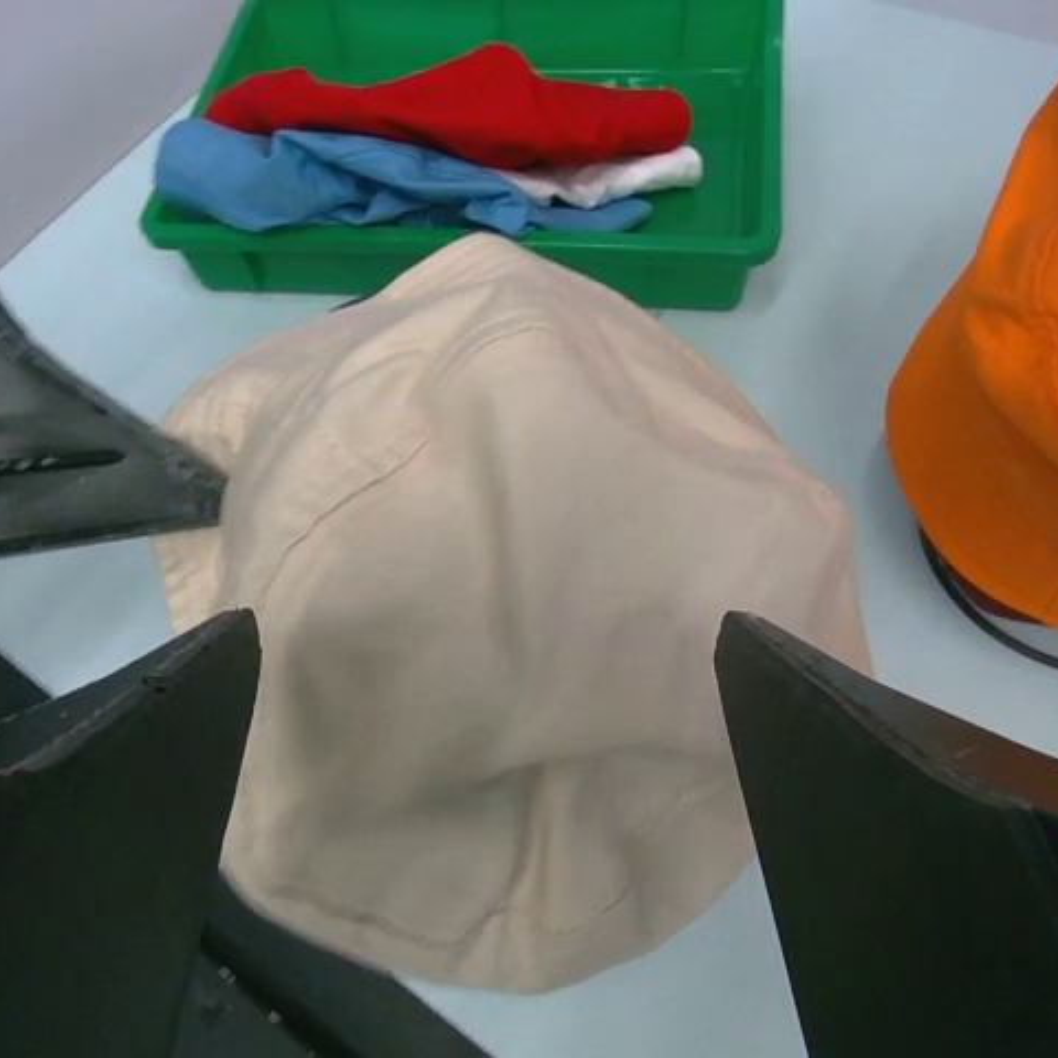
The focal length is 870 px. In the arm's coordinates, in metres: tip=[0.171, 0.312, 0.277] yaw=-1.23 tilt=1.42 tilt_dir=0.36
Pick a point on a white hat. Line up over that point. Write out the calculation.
White hat: at (505, 508)
Going straight down, the gripper lands at: (499, 663)
Offset right in the picture ≈ 0.003 m
Offset up in the picture ≈ 0.027 m
Picture right, in the arm's axes = (cos(yaw), sin(yaw)) = (cos(-1.23), sin(-1.23)) = (0.334, -0.942)
Picture up, in the arm's axes = (-sin(yaw), cos(yaw)) = (0.942, 0.334)
Move = offset right × picture right + offset up × picture up = 0.003 × (0.334, -0.942) + 0.027 × (0.942, 0.334) = (0.026, 0.006) m
Target = tip + move = (0.171, 0.312) + (0.026, 0.006) = (0.197, 0.318) m
Length of the move = √(0.026² + 0.006²) = 0.027 m
Lined up before moving (within 0.02 m)? 0.027 ≥ 0.02, so no
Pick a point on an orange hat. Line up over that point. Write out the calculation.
Orange hat: at (1039, 397)
Going straight down, the gripper lands at: (499, 663)
Offset right in the picture ≈ 0.152 m
Offset up in the picture ≈ 0.098 m
Picture right, in the arm's axes = (cos(yaw), sin(yaw)) = (cos(-1.23), sin(-1.23)) = (0.334, -0.942)
Picture up, in the arm's axes = (-sin(yaw), cos(yaw)) = (0.942, 0.334)
Move = offset right × picture right + offset up × picture up = 0.152 × (0.334, -0.942) + 0.098 × (0.942, 0.334) = (0.143, -0.110) m
Target = tip + move = (0.171, 0.312) + (0.143, -0.110) = (0.314, 0.202) m
Length of the move = √(0.143² + (-0.110)²) = 0.180 m
Lined up before moving (within 0.02 m)? 0.180 ≥ 0.02, so no
